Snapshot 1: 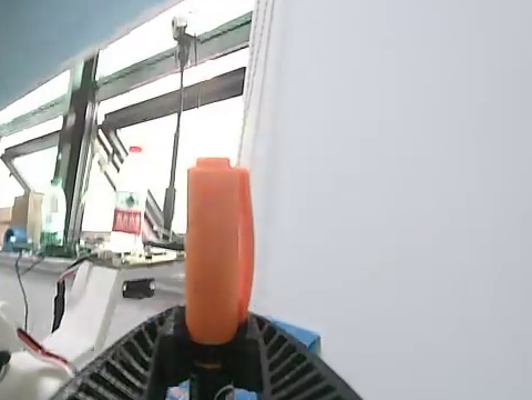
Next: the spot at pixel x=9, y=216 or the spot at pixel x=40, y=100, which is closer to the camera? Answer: the spot at pixel x=9, y=216
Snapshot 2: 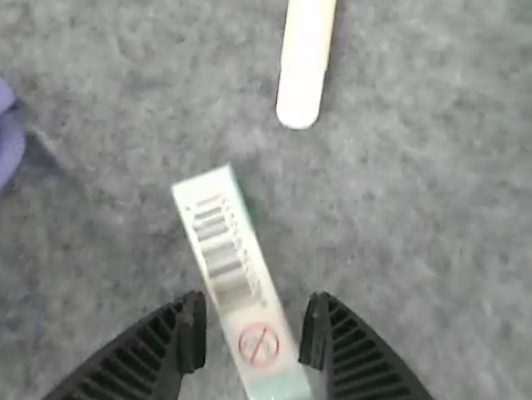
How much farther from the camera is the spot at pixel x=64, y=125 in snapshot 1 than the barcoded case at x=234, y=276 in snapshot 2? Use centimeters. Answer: 184 centimeters
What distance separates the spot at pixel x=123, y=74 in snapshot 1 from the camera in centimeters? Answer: around 170 centimeters
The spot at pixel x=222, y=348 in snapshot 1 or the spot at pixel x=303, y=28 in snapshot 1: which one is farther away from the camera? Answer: the spot at pixel x=303, y=28 in snapshot 1
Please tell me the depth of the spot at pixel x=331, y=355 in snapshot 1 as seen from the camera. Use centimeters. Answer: around 61 centimeters
